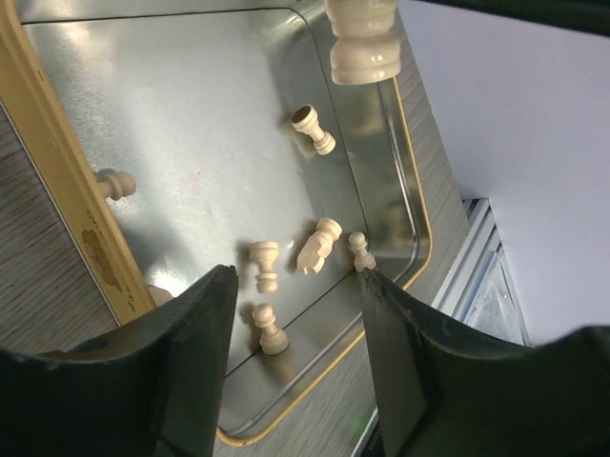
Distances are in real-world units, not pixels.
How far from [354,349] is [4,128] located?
0.248 m

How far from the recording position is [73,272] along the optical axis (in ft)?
0.514

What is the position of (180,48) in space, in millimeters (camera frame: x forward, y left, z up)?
(186, 63, 91)

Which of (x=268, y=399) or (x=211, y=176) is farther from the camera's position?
(x=211, y=176)

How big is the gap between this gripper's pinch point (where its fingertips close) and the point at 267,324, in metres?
0.068

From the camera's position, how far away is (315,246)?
0.770 ft

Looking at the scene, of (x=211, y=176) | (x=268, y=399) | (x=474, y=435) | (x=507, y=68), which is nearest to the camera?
(x=474, y=435)

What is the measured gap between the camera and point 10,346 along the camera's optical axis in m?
0.142

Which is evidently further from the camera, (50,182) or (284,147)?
(284,147)

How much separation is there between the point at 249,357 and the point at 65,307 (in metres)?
0.099

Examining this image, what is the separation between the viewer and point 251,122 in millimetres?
216

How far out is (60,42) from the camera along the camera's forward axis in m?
0.150

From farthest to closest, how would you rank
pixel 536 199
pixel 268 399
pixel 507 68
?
pixel 536 199
pixel 507 68
pixel 268 399

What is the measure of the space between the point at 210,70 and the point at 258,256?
0.341 ft

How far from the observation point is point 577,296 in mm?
491

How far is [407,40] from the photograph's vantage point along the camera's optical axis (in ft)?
1.128

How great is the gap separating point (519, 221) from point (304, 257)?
0.360 metres

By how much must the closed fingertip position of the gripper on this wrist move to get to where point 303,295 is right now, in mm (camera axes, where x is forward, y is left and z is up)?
(93, -2, -24)

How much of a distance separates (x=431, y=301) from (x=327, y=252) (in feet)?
0.602

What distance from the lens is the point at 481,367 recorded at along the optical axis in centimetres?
5.2

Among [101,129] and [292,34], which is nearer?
[101,129]

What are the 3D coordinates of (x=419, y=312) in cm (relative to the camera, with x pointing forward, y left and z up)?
(9.6, -2.9, -2.1)

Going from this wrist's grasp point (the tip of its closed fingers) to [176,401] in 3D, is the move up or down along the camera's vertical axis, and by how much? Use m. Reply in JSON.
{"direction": "down", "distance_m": 0.019}

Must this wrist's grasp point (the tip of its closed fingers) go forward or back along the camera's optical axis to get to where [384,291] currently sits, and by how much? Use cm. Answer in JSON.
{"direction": "back", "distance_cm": 3.5}

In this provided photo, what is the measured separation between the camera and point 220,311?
0.121m

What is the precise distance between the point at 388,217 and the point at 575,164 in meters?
0.259

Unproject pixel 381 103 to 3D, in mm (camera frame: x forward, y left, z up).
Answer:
(237, -48, 81)
